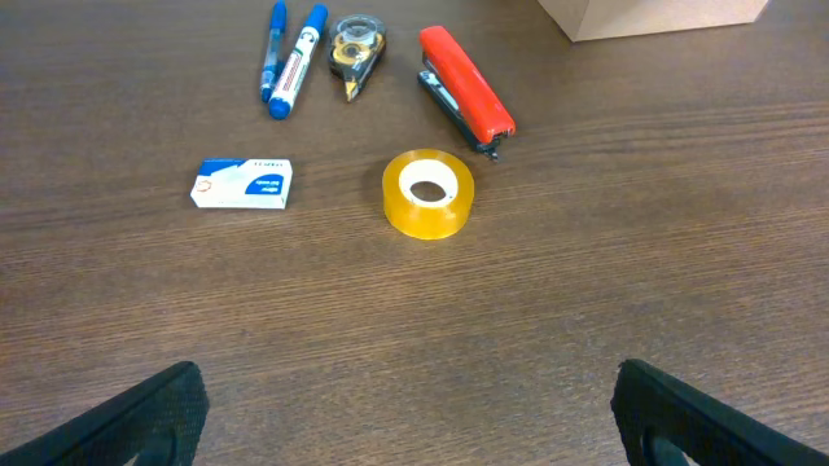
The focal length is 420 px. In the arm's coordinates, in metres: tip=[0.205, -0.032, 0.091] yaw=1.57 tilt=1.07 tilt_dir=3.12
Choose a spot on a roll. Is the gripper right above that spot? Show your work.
Roll: pixel (428, 219)
Where the gripper would land: (404, 451)
Error right in the image ~ 0.011 m
Error up in the image ~ 0.115 m
Image right, in the arm's axes = (cos(yaw), sin(yaw)) = (cos(1.57), sin(1.57)) = (0.001, 1.000)
Image up, in the arm's axes = (-sin(yaw), cos(yaw)) = (-1.000, 0.001)
Move = error right * image right + error up * image up = 0.011 * (0.001, 1.000) + 0.115 * (-1.000, 0.001) = (-0.115, 0.011) m
Goal = tip + move = (0.205, -0.032) + (-0.115, 0.011) = (0.090, -0.021) m
Distance to move = sqrt((-0.115)**2 + 0.011**2) = 0.116 m
Lined up (within 0.02 m)? 0.116 >= 0.02, so no
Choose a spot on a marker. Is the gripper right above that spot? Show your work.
Marker: pixel (286, 91)
Where the gripper would land: (404, 451)
Error right in the image ~ -0.087 m
Error up in the image ~ 0.222 m
Image right, in the arm's axes = (cos(yaw), sin(yaw)) = (cos(1.57), sin(1.57)) = (0.001, 1.000)
Image up, in the arm's axes = (-sin(yaw), cos(yaw)) = (-1.000, 0.001)
Move = error right * image right + error up * image up = -0.087 * (0.001, 1.000) + 0.222 * (-1.000, 0.001) = (-0.222, -0.087) m
Goal = tip + move = (0.205, -0.032) + (-0.222, -0.087) = (-0.017, -0.119) m
Distance to move = sqrt((-0.222)**2 + (-0.087)**2) = 0.238 m
Lined up (within 0.02 m)? 0.238 >= 0.02, so no
